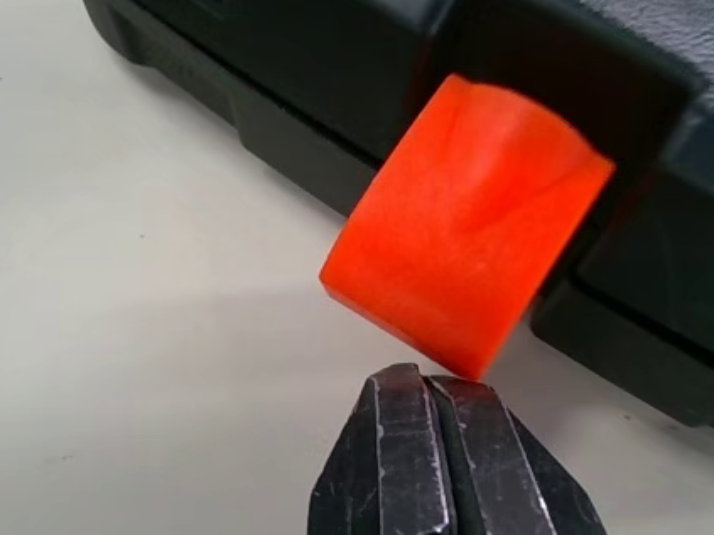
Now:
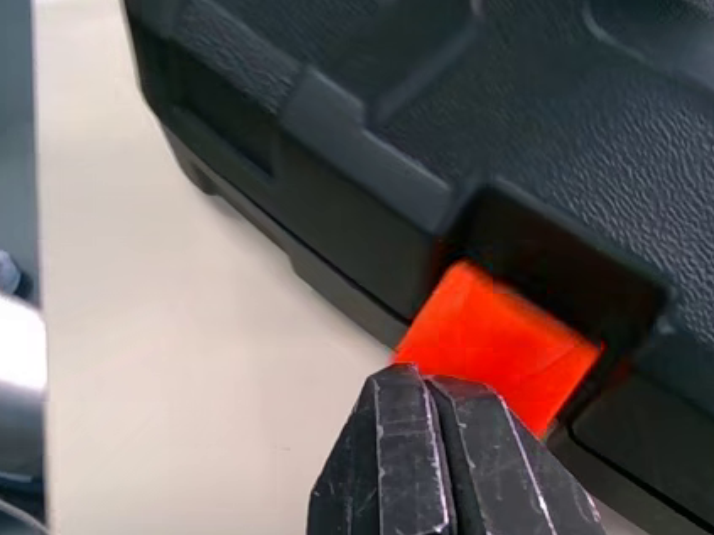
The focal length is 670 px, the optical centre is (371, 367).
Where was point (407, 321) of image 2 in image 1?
[381, 161]
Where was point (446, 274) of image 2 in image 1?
[432, 92]
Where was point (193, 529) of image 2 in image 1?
[141, 432]
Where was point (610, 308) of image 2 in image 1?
[623, 113]
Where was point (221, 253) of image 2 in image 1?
[154, 134]
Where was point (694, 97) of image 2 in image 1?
out of view
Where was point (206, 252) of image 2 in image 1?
[136, 133]
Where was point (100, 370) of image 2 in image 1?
[17, 261]
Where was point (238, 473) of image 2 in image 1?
[191, 369]
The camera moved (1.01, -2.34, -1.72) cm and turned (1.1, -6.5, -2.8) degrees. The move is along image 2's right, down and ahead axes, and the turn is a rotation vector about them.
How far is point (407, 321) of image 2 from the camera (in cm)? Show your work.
Same point in image 1: (381, 161)
Lens distortion: small
With the camera's turn undone = (381, 161) rotated by (-1.1, 6.5, 2.8) degrees = (467, 176)
Disparity in y = 176 - 321 = -145 px
Pixels from centre = 176 - 367 = -191 px
Depth = (focal length × move down - pixels from centre × move ahead) / disparity = (670 × (-2.34) - (-191) × (-1.72)) / (-145) = (-1567.8 - 328.52) / (-145) = -1896.32 / (-145) = 13.1 cm
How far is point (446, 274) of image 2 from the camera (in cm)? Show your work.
Same point in image 1: (432, 92)
Lens distortion: small
With the camera's turn undone = (432, 92) rotated by (-1.1, 6.5, 2.8) degrees = (522, 107)
Disparity in y = 107 - 274 = -167 px
Pixels from centre = 107 - 367 = -260 px
Depth = (focal length × move down - pixels from centre × move ahead) / disparity = (670 × (-2.34) - (-260) × (-1.72)) / (-167) = (-1567.8 - 447.2) / (-167) = -2015 / (-167) = 12.1 cm
